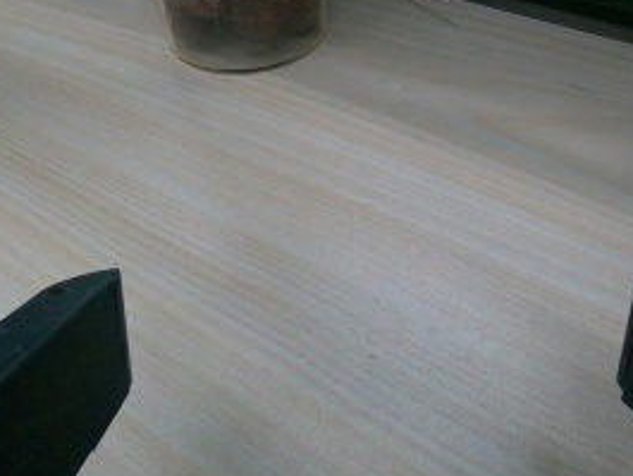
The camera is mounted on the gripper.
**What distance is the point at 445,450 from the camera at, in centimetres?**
10.9

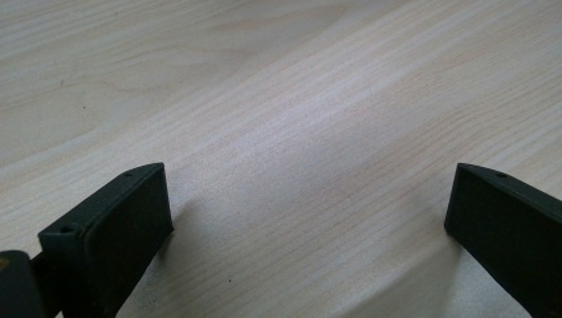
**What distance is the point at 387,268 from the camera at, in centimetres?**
9.6

